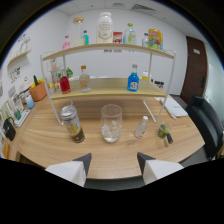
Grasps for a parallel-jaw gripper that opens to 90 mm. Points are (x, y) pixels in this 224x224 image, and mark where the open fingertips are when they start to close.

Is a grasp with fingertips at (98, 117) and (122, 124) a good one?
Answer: Yes

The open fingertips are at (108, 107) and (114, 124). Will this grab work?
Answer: No

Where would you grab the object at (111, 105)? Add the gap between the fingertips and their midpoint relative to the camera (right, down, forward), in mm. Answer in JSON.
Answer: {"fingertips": [[98, 118], [124, 118]], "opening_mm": 83, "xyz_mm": [-1, 18, 273]}

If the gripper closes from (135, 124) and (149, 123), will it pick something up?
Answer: Yes

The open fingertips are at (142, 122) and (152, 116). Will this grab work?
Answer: No

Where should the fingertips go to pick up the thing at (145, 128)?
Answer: [[135, 125], [151, 124]]

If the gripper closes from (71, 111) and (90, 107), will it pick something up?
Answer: No

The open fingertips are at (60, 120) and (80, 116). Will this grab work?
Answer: Yes

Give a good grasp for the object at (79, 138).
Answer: [[59, 121], [80, 113]]

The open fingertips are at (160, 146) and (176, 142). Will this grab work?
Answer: No

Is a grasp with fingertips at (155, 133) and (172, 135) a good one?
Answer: Yes

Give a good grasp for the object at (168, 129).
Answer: [[156, 133], [172, 131]]

